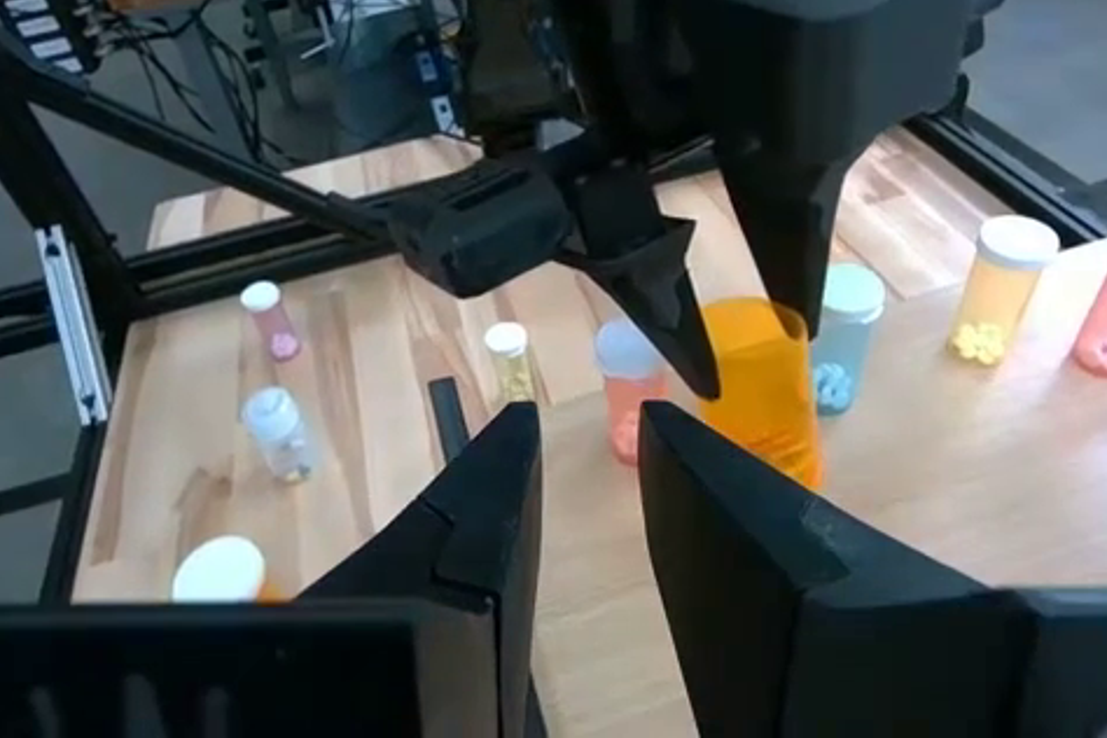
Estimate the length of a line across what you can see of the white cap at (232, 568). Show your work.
True size ≈ 4.5 cm
Endpoints: (178, 568), (265, 568)
Size in the image = 265 - 178 = 87 px
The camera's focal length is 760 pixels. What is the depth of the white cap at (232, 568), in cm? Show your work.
Distance = focal length · true size / size in the image = 760 · 4.5 / 87 = 39.3 cm
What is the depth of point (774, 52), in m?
0.160
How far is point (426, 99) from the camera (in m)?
2.259
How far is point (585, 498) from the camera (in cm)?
29.8
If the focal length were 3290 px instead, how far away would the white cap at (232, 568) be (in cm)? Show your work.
Distance = focal length · true size / size in the image = 3290 · 4.5 / 87 = 170.2 cm
